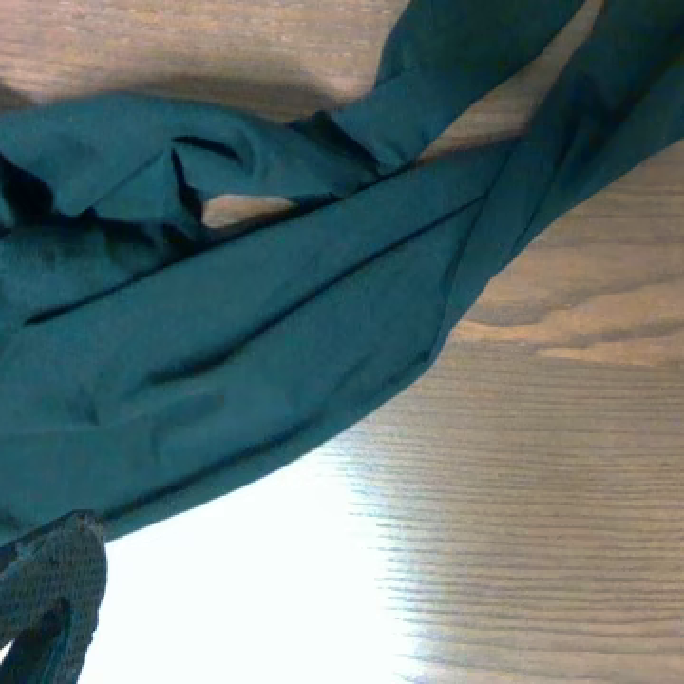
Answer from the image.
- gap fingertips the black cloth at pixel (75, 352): 263 mm.
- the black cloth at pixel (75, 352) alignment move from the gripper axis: 162 mm left, 60 mm down.
